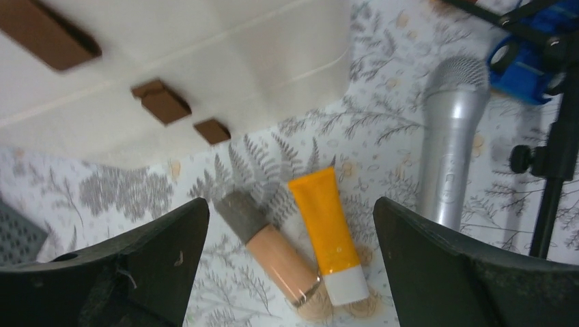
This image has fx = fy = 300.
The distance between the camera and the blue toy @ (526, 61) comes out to 9.5 inches.
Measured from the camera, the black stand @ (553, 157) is 8.0 inches away.
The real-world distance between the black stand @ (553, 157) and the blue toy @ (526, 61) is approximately 3.5 inches.
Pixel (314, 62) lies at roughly 8.5 inches from the camera.
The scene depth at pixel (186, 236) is 4.6 inches.
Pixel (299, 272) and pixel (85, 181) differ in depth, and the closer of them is pixel (299, 272).
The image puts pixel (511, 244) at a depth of 9.7 inches.
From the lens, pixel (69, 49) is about 4.8 inches away.
